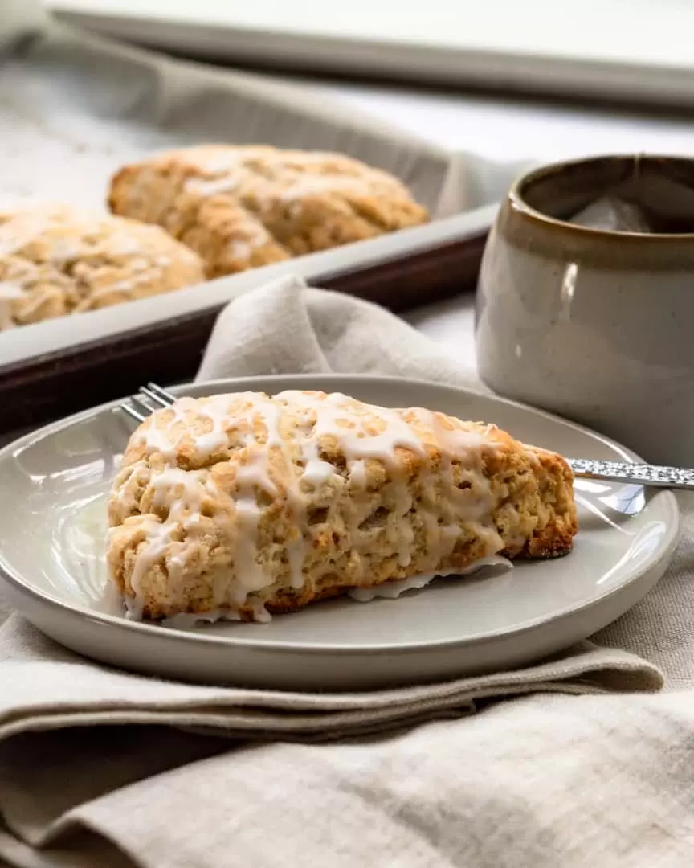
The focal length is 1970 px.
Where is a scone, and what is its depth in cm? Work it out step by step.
Location: (319, 502)
Edges: (111, 517), (569, 485)
Size in the image = sqrt((569 - 111)^2 + (517 - 485)^2) = 459 px
Physical size: about 11.5 cm
Depth = focal length * physical size / size in the image = 1970 * 11.5 / 459 = 49.4 cm
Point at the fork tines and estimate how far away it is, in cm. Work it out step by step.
Location: (147, 401)
Edges: (123, 411), (170, 392)
Size in the image = sqrt((170 - 123)^2 + (411 - 392)^2) = 51 px
Physical size: about 1.5 cm
Depth = focal length * physical size / size in the image = 1970 * 1.5 / 51 = 57.9 cm
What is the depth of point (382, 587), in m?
0.49
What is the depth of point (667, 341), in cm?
55.5
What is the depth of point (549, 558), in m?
0.51
